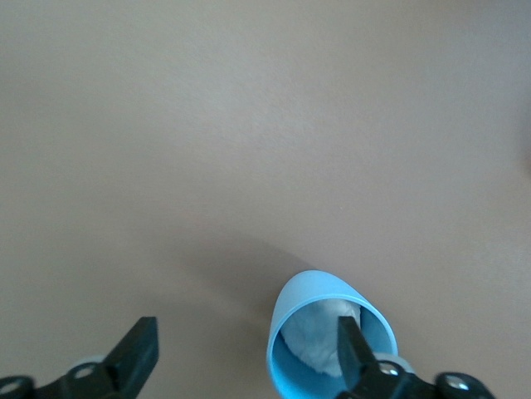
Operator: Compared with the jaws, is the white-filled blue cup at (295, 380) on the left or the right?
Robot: right
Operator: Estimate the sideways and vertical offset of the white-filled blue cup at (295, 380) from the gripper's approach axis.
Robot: right by 2.9 cm, down by 6.4 cm
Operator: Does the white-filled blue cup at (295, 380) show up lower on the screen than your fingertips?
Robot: yes
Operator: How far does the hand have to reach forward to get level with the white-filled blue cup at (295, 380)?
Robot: about 5.1 cm
